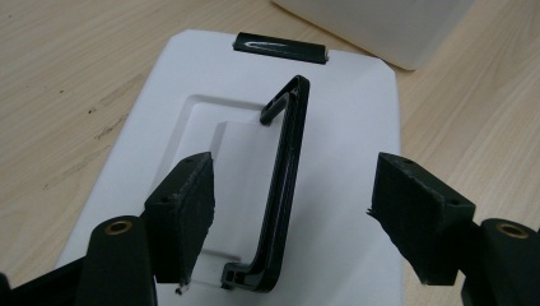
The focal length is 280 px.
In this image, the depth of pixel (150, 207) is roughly 6.8 cm.
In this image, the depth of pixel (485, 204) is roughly 18.5 cm.
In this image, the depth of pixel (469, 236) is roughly 6.9 cm.
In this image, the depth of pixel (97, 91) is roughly 22.1 cm.
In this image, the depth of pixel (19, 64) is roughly 23.2 cm.
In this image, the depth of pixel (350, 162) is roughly 17.0 cm.
